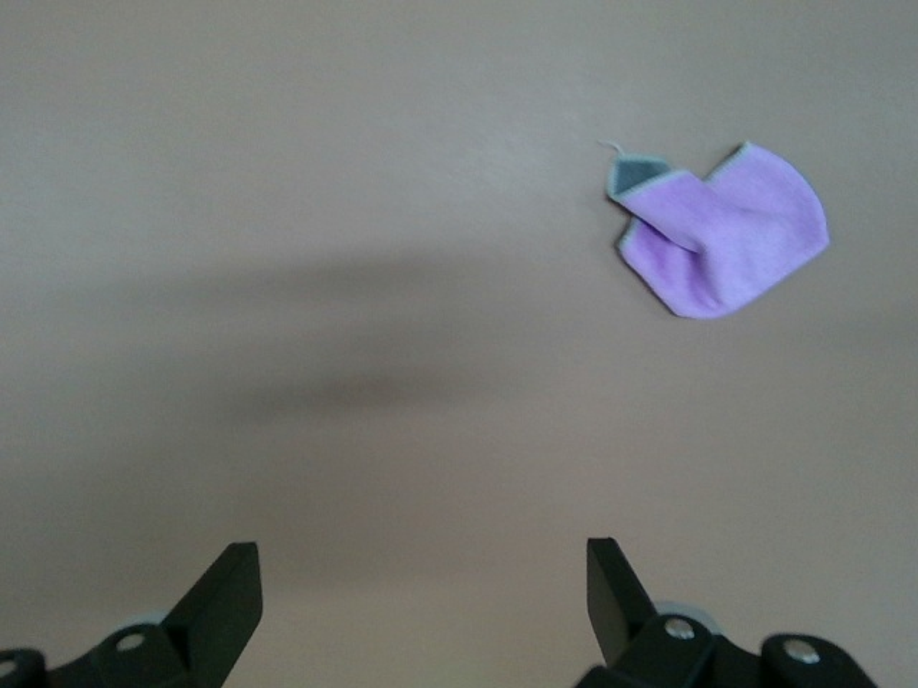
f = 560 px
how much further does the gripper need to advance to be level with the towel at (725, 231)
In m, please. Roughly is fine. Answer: 0.30 m.
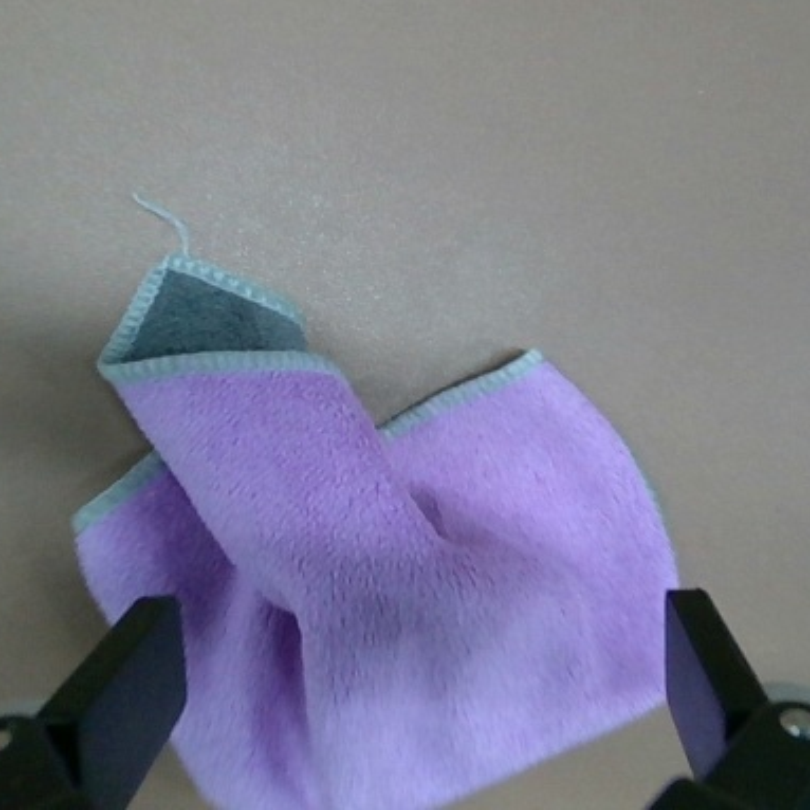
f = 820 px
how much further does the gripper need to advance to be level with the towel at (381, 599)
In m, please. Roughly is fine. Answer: 0.05 m.
